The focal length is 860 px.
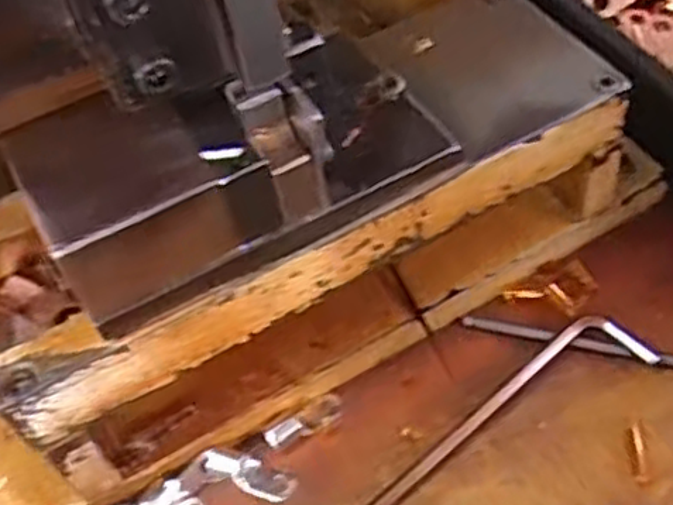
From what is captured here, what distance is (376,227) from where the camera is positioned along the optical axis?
29.5cm

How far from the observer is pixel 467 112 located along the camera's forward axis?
314 millimetres

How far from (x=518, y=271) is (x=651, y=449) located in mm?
91

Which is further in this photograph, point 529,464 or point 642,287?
point 642,287

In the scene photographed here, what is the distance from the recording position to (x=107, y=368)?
0.895 ft

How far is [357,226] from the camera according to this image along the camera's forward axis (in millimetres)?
291

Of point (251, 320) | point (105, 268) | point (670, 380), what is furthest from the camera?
point (670, 380)

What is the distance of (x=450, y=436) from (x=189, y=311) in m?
0.113

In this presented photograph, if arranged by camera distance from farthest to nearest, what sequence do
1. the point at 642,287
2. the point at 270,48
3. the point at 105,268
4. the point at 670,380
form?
the point at 642,287 → the point at 670,380 → the point at 105,268 → the point at 270,48

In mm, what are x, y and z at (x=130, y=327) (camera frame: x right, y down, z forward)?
(-63, 23, 272)

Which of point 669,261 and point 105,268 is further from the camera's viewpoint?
point 669,261

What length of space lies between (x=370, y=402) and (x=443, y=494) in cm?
5.0

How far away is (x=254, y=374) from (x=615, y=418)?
14.0cm

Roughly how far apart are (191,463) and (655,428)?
0.571ft

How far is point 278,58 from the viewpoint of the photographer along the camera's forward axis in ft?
0.762

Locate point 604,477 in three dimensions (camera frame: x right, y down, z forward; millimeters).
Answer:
(98, 82, 306)

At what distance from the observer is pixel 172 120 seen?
0.889ft

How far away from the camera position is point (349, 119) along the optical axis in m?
0.307

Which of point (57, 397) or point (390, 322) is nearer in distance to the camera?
point (57, 397)

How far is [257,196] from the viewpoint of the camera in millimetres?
264

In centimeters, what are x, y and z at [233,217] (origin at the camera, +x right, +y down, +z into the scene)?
(-3.1, -1.0, 26.4)

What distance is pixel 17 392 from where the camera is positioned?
0.872 feet

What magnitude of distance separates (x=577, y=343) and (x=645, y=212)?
8.1 centimetres
